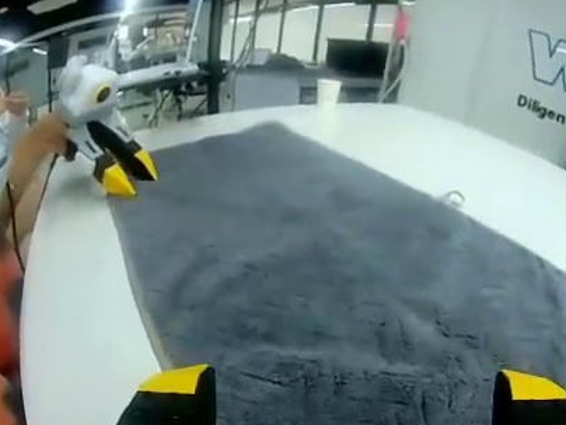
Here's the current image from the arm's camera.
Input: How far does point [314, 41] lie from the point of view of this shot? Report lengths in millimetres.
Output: 4129 millimetres.
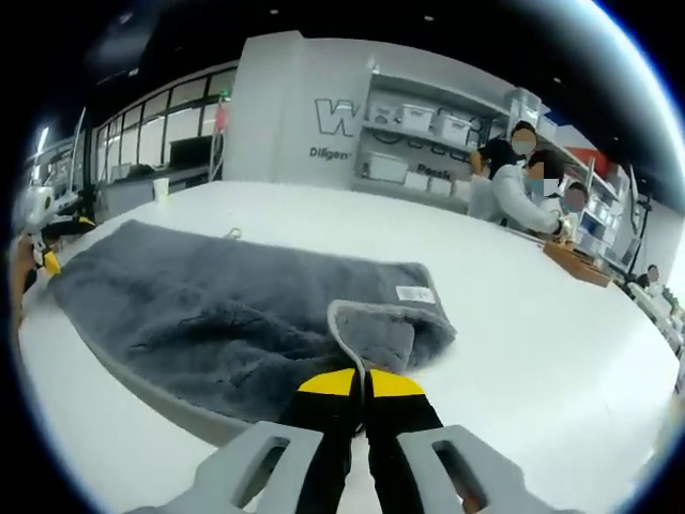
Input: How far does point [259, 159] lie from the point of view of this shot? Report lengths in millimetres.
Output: 2355 millimetres.
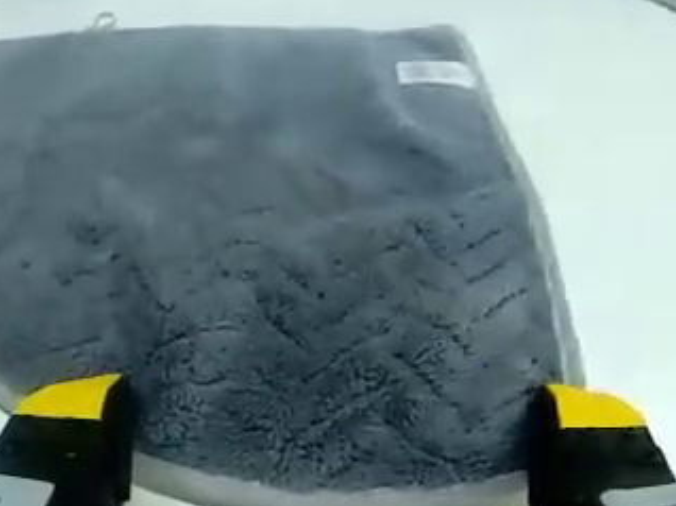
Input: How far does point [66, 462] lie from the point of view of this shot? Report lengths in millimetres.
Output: 70 millimetres.
